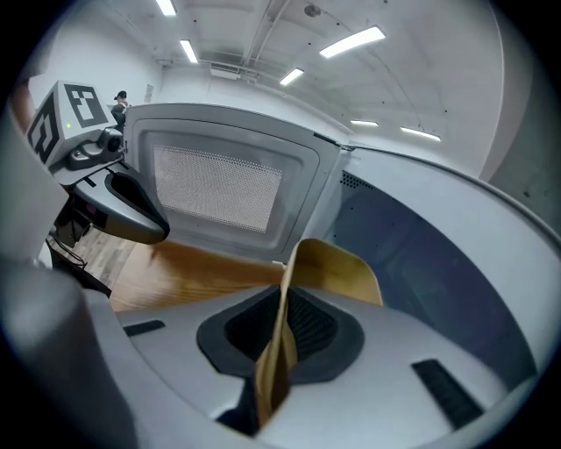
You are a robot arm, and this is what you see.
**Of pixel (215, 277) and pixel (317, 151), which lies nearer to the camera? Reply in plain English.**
That would be pixel (317, 151).

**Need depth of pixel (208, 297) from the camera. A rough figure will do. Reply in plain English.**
Estimated at 0.18 m.

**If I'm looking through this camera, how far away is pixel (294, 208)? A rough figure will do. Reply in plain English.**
0.20 m.

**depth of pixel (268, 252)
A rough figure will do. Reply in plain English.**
0.25 m, roughly.

